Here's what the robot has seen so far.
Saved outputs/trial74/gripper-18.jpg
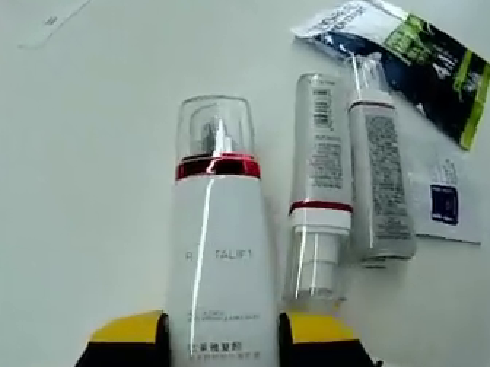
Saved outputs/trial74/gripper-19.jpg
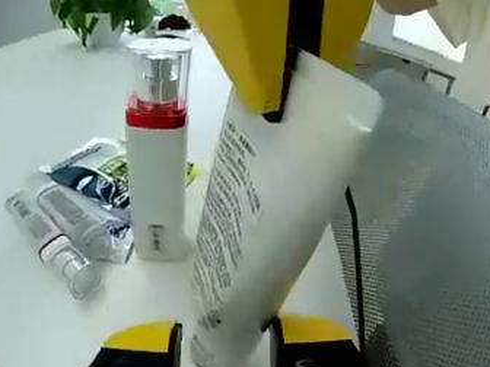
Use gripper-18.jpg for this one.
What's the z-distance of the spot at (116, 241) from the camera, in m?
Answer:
The spot at (116, 241) is at a depth of 0.157 m.
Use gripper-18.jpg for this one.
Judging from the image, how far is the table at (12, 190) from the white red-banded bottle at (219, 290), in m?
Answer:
Measured in 3D, the distance from the table at (12, 190) to the white red-banded bottle at (219, 290) is 0.176 m.
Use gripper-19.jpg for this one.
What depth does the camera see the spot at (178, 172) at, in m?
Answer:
The spot at (178, 172) lies at roughly 0.199 m from the camera.
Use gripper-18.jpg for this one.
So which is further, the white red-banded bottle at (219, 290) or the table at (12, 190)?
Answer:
As for the white red-banded bottle at (219, 290) and the table at (12, 190), the farther away is the table.
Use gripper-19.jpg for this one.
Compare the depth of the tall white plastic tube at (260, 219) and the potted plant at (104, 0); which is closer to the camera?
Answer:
In the comparison between the tall white plastic tube at (260, 219) and the potted plant at (104, 0), the closer to the camera is the tall white plastic tube.
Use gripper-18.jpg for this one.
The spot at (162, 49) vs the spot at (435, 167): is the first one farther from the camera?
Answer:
Yes.
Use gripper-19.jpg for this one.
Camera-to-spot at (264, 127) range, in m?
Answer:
The z-distance from the camera to the spot at (264, 127) is 0.075 m.
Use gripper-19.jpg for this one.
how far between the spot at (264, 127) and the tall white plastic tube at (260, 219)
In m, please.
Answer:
A straight line from the spot at (264, 127) to the tall white plastic tube at (260, 219) would be 0.023 m long.
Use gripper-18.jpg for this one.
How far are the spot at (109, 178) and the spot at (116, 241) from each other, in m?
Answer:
A string stretched from the spot at (109, 178) to the spot at (116, 241) would measure 0.040 m.
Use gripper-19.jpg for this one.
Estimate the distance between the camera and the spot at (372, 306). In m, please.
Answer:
The spot at (372, 306) lies at roughly 0.235 m from the camera.
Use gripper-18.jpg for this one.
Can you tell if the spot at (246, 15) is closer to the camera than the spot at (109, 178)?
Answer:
No.
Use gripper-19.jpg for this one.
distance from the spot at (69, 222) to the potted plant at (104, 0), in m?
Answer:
The spot at (69, 222) and the potted plant at (104, 0) are 0.877 m apart.
